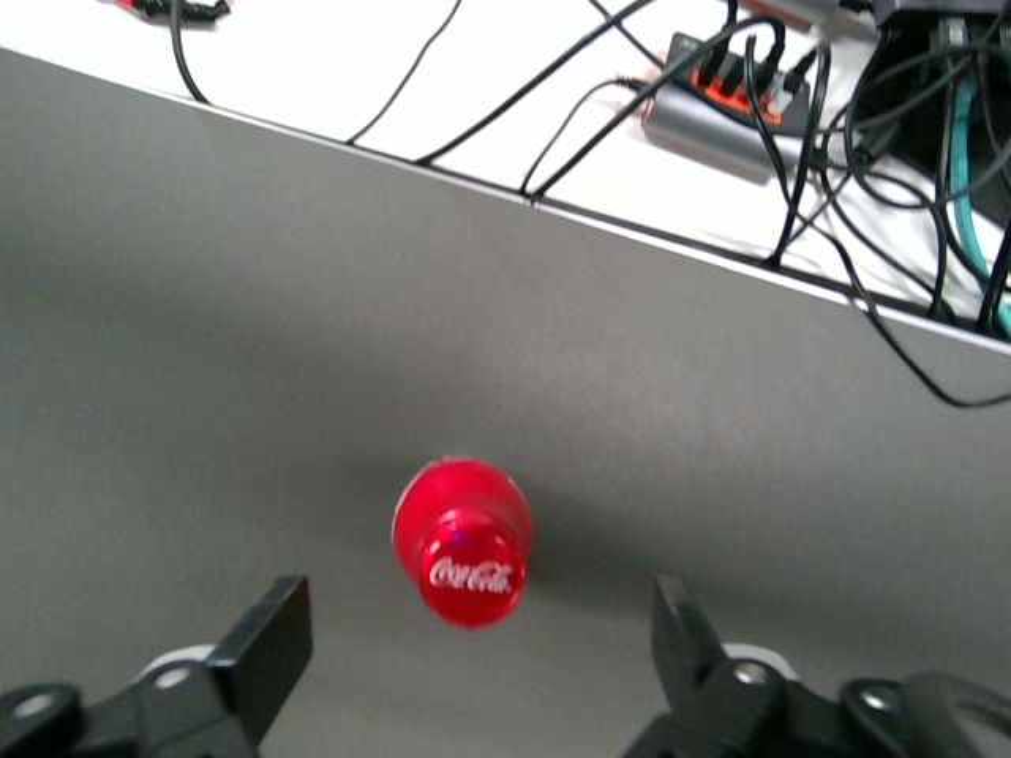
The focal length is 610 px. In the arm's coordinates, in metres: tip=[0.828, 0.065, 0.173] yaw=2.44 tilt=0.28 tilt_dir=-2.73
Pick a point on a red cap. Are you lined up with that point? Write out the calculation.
Red cap: pixel (462, 517)
Going straight down, the gripper lands at: (474, 588)
Gap right in the image ≈ -0.003 m
Gap up in the image ≈ 0.018 m
Image right, in the arm's axes = (cos(yaw), sin(yaw)) = (cos(2.44), sin(2.44)) = (-0.764, 0.645)
Image up, in the arm's axes = (-sin(yaw), cos(yaw)) = (-0.645, -0.764)
Move = gap right · image right + gap up · image up = -0.003 · (-0.764, 0.645) + 0.018 · (-0.645, -0.764) = (-0.009, -0.016) m
Goal = tip + move = (0.828, 0.065) + (-0.009, -0.016) = (0.819, 0.049) m
Length of the move = √((-0.009)² + (-0.016)²) = 0.018 m
Lined up (within 0.02 m)? 0.018 < 0.02, so yes
